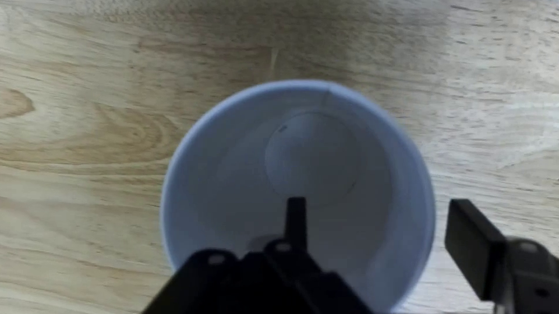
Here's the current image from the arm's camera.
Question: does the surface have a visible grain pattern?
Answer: yes, it does

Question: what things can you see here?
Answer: a pale round container, a wooden surface, black gripper parts

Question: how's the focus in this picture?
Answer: it's a bit soft and blurry, especially on the dark parts close to the camera.

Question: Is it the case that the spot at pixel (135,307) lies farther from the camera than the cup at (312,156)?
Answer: yes

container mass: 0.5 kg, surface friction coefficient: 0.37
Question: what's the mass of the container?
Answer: the container's mass is 0.5 kg.

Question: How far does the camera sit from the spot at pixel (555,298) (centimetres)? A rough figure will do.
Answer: 9

